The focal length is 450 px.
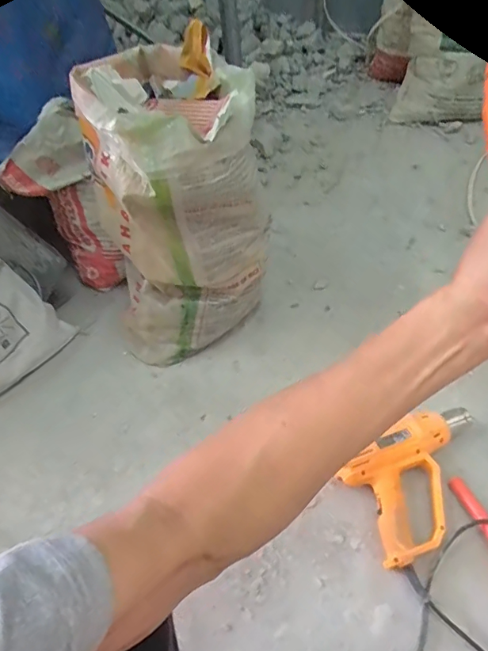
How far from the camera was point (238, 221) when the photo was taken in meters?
0.747

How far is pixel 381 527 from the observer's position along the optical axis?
2.167 feet

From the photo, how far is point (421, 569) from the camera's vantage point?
0.621 m

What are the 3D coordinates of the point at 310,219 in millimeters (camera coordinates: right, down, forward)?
(186, -297, 1256)

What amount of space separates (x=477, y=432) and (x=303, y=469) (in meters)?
0.564

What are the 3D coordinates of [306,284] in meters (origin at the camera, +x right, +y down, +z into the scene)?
(0.145, -0.094, 1.028)

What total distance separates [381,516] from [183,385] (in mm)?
403

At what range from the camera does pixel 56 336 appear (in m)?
0.963

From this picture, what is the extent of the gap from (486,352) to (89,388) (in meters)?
0.794

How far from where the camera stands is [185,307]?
83.4cm

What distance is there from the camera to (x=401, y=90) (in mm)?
1698

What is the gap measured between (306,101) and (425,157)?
2.362 feet

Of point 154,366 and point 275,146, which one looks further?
point 275,146

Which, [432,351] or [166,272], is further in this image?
[166,272]

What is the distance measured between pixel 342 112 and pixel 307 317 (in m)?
1.185

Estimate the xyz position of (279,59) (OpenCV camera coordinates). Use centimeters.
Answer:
(17.5, -132.6, 222.3)

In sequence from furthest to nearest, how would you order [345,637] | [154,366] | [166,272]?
[154,366] → [166,272] → [345,637]

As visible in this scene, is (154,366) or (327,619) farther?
(154,366)

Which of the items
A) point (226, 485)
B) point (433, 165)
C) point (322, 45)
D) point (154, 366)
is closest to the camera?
point (226, 485)

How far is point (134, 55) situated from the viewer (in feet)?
2.640

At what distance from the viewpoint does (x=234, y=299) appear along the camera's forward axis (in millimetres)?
840

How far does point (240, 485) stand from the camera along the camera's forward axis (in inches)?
11.53

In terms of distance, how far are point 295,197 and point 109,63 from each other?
69.4 cm
